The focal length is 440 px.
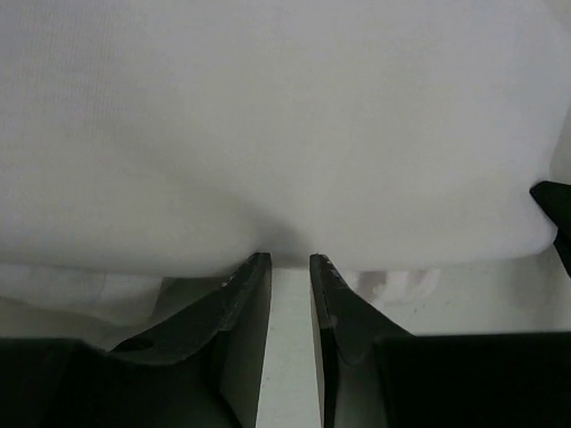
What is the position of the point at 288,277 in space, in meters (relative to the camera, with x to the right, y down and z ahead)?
(0.001, 0.024, 0.164)

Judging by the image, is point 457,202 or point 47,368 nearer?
point 47,368

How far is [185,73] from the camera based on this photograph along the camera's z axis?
125 millimetres

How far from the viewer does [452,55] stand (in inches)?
7.76

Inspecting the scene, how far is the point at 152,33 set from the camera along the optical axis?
11.9 centimetres

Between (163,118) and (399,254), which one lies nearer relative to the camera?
(163,118)

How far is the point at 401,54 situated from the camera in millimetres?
178

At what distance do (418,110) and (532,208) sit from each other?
0.421 feet

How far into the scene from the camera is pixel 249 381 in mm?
118

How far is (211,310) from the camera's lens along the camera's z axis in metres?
0.10

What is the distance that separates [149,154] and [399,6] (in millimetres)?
119

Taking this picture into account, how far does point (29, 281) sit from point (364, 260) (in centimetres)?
12.0

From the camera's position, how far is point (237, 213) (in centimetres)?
14.2

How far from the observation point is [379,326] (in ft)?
0.27

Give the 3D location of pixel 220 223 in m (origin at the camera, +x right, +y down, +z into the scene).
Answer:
(-0.020, 0.003, 0.138)

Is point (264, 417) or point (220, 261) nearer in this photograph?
point (220, 261)

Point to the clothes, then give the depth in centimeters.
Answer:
(286, 110), 14.8 centimeters

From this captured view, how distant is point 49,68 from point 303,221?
0.09m
